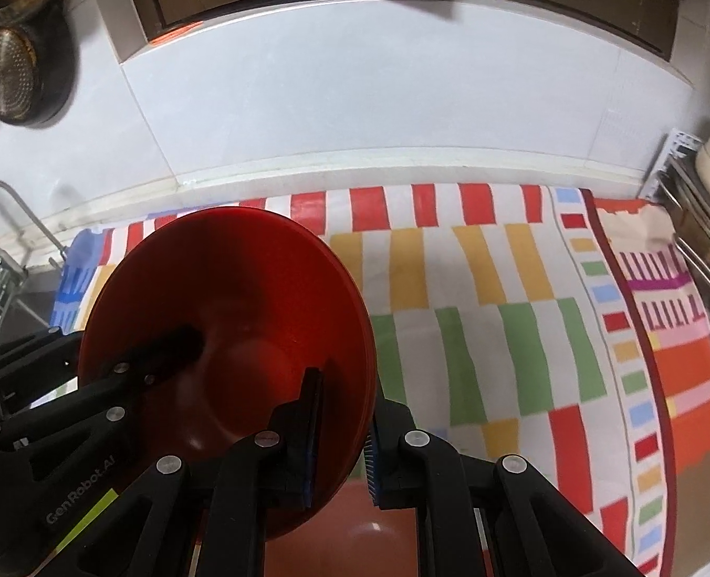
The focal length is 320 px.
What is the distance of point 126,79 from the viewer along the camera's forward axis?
0.25m

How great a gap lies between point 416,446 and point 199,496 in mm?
56

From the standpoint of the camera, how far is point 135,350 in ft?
0.36

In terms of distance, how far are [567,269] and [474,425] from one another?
0.704ft

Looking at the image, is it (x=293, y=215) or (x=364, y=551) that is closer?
(x=364, y=551)

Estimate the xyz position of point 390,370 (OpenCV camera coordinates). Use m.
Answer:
(0.032, 0.071, 0.276)

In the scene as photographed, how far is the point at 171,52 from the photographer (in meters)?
0.24

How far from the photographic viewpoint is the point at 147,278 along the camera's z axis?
0.12m

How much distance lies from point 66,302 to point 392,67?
556mm

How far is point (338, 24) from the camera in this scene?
0.23 m

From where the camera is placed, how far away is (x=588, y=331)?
0.28m

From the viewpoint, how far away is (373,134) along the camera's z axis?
34.9cm

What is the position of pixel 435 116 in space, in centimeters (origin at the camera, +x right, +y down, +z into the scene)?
(9.4, -19.5, 32.5)

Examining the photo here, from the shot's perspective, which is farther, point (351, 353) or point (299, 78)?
point (299, 78)

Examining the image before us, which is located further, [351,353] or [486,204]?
[486,204]

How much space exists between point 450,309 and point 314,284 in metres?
0.22

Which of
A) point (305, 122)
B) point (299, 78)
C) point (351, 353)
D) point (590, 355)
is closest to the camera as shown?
point (351, 353)

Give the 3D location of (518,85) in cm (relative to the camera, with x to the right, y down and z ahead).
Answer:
(18.7, -22.7, 27.7)

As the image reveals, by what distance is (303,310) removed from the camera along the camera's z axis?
0.13 meters

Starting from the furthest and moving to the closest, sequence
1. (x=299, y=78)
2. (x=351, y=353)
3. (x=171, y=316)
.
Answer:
(x=299, y=78), (x=171, y=316), (x=351, y=353)

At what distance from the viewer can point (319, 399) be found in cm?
9.9

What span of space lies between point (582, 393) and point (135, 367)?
342 millimetres

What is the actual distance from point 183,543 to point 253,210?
0.11 metres
